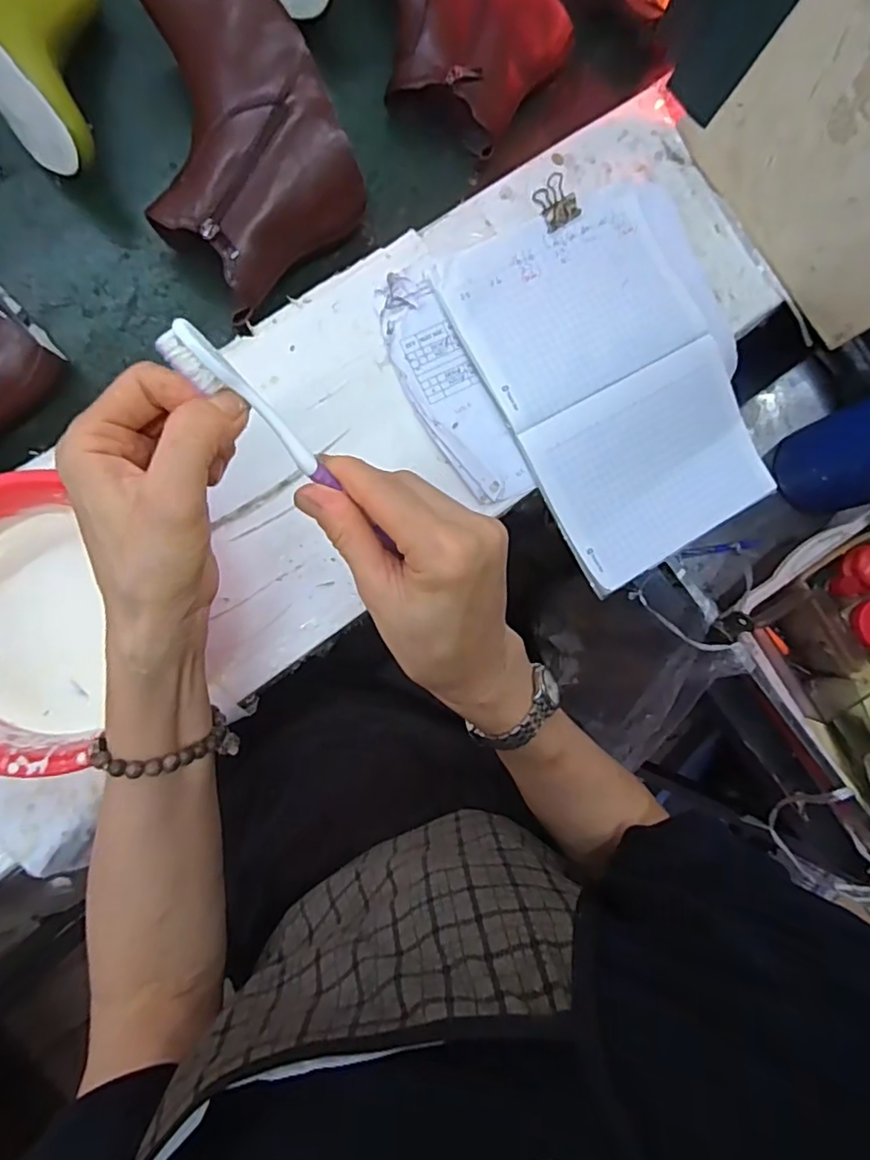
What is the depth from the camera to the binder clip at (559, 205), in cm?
50.5
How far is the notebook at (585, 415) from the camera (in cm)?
51.1
